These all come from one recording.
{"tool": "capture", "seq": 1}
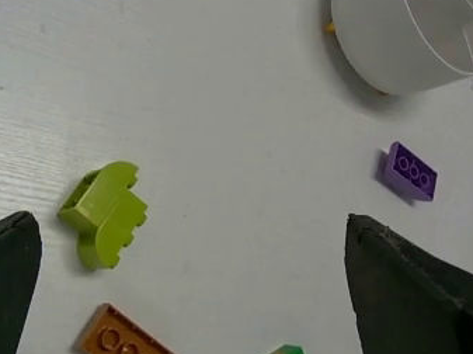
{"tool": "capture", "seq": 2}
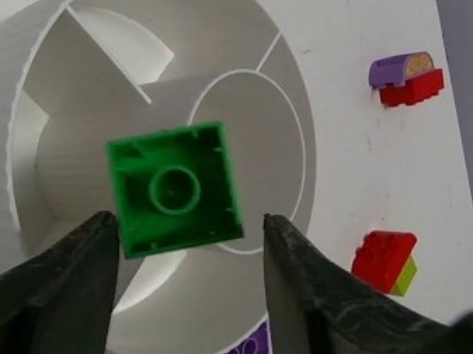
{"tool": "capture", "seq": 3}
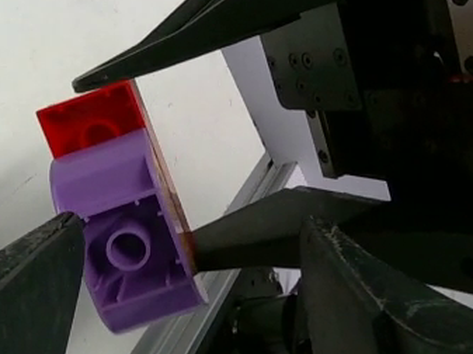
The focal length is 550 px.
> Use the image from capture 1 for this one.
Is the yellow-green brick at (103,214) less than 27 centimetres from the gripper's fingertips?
yes
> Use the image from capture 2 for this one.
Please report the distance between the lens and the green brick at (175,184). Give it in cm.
The distance from the camera to the green brick at (175,184) is 14.0 centimetres.
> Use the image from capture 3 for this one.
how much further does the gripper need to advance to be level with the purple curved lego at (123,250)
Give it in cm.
The forward offset of the purple curved lego at (123,250) from the gripper's fingertips along the tool axis is 0.6 centimetres.
